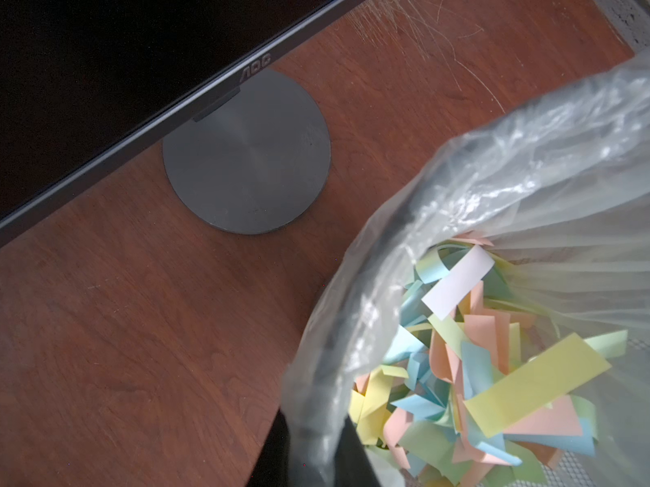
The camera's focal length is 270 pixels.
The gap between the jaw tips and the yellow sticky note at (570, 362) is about 14.4 cm.
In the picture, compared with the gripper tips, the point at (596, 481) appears lower.
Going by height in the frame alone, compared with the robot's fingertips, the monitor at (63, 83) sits higher.
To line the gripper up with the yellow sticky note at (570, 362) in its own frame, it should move 13.5 cm to the right and 2.9 cm down.
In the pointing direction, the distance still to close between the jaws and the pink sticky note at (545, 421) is 3.5 cm.
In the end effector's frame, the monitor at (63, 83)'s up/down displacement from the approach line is 9.4 cm up.
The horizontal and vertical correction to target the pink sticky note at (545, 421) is 13.3 cm to the right and 6.8 cm down.
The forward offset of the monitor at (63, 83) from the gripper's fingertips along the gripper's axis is 7.3 cm.
